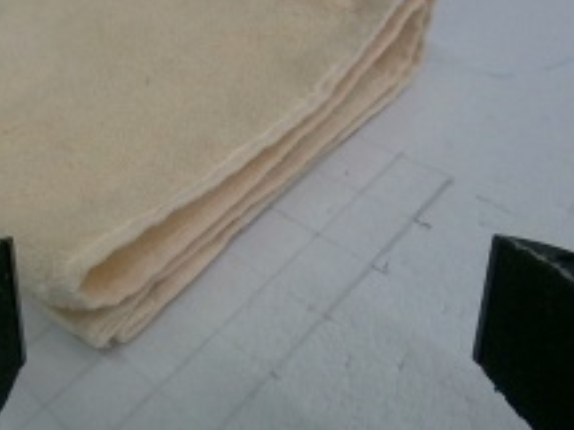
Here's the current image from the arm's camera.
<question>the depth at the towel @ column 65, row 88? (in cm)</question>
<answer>20.4cm.</answer>
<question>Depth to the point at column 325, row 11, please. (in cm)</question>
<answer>22.7cm.</answer>
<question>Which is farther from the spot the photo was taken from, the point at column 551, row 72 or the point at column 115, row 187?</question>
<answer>The point at column 551, row 72.</answer>
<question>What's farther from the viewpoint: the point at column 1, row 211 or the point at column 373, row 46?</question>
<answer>The point at column 373, row 46.</answer>
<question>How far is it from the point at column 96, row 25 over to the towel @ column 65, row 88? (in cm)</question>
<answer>4.5cm.</answer>
